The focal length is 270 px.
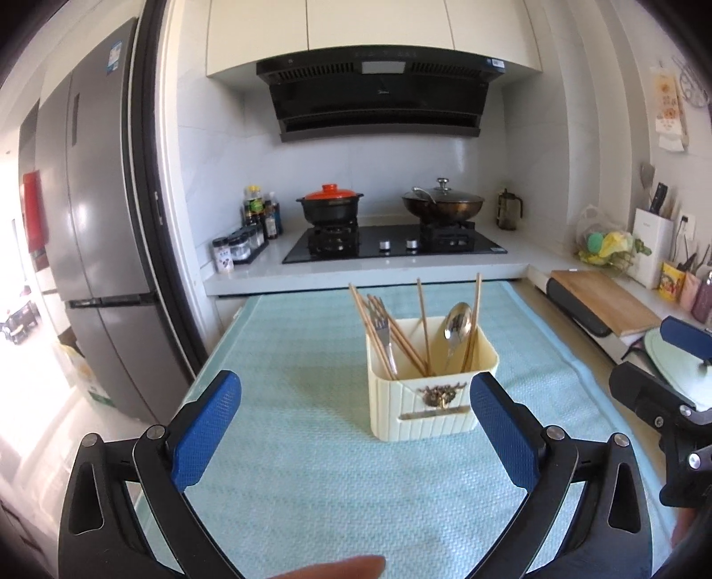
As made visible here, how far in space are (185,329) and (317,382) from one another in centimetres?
58.0

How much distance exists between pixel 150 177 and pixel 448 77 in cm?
110.3

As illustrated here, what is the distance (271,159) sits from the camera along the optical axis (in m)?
1.14

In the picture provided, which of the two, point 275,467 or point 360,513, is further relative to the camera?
point 275,467

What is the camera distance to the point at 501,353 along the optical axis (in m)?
0.48

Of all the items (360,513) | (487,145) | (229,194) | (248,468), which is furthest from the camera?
(487,145)

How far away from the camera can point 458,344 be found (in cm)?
37.7

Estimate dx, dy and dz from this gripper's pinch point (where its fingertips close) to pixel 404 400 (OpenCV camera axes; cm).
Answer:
(5.9, 8.7, 17.0)

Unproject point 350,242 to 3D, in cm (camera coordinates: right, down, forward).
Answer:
(-1.2, -18.8, 96.8)

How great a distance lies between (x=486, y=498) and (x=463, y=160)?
51.45 inches

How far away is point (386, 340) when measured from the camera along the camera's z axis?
0.38 m

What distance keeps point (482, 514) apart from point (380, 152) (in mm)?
1283

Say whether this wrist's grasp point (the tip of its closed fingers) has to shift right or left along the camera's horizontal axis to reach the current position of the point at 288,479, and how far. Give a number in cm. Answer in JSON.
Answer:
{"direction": "left", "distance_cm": 8.6}

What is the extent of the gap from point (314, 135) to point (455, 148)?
652 millimetres

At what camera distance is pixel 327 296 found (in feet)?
2.47

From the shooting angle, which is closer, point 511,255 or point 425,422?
point 425,422

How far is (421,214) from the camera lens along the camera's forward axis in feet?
3.06

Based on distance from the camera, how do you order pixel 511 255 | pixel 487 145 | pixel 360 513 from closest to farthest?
pixel 360 513 → pixel 511 255 → pixel 487 145

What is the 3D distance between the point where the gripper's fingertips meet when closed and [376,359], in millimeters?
233

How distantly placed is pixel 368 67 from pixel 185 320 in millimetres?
1078

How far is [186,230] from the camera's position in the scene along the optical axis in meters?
0.68

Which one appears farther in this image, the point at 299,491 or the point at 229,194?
the point at 229,194

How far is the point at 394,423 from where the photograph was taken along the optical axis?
321 millimetres

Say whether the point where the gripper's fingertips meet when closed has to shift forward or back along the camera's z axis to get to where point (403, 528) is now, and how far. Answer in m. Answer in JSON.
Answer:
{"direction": "forward", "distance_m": 0.094}

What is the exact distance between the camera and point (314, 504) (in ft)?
0.86

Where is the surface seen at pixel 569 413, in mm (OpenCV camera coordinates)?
(355, 196, 317)

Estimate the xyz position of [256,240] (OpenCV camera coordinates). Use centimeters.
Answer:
(-37.6, -21.1, 100.4)
